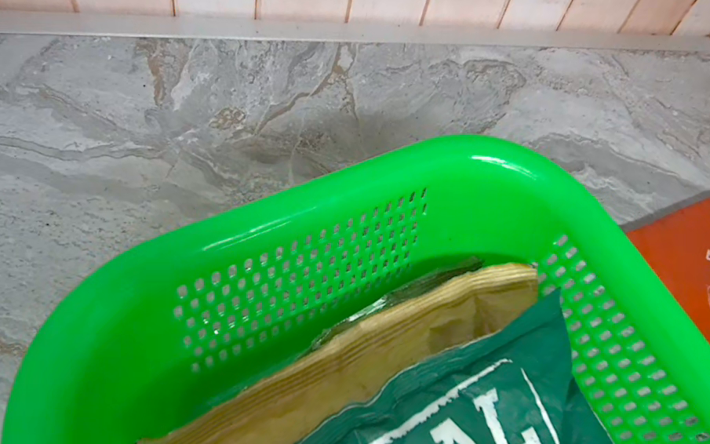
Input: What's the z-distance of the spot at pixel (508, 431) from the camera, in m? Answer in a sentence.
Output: The camera sees the spot at pixel (508, 431) at a depth of 0.233 m.
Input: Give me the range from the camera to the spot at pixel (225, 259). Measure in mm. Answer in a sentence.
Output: The distance from the camera to the spot at pixel (225, 259) is 213 mm.
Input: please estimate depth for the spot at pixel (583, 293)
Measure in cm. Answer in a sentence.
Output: Seen from the camera, the spot at pixel (583, 293) lies at a depth of 25.7 cm.
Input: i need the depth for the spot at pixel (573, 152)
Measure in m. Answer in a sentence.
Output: Relative to the camera, the spot at pixel (573, 152) sits at a depth of 0.398 m.
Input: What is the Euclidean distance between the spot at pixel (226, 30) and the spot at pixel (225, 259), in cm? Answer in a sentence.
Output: The 3D distance between the spot at pixel (226, 30) and the spot at pixel (225, 259) comes to 24.2 cm.
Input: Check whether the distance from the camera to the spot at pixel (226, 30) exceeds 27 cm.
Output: Yes.
